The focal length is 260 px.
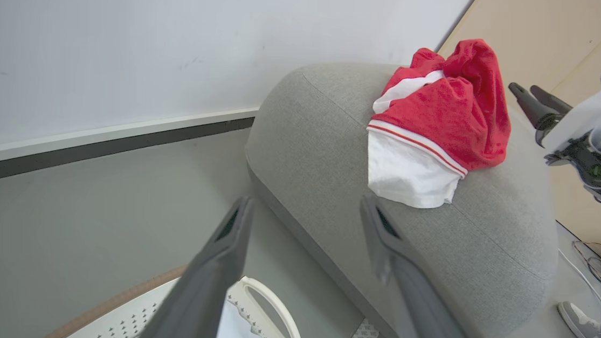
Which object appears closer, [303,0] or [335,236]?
[335,236]

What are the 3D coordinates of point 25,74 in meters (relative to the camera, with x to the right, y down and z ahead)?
(-0.420, -0.145, 0.388)

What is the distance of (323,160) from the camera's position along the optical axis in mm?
440

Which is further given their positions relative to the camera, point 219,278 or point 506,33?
point 506,33

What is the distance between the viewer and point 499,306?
0.33 m

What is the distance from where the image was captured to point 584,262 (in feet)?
4.01

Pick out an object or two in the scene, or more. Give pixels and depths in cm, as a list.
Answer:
- shoe (576, 317): 80.4 cm
- clothing (441, 111): 37.2 cm
- seat (306, 117): 45.3 cm

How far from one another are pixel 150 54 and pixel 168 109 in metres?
0.13

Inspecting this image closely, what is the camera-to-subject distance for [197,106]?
2.169 feet

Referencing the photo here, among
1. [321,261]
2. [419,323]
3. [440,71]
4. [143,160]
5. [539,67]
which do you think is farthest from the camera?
[539,67]

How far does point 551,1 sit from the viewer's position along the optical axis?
1.05 m

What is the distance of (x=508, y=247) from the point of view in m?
0.34

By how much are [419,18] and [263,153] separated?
1.03m

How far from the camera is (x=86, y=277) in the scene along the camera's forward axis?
396 mm

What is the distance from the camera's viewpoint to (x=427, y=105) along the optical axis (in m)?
0.37

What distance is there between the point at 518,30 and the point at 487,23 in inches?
5.17

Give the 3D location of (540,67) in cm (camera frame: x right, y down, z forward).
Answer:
(108.1, -45.8, 115.4)

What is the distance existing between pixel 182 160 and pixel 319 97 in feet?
1.30
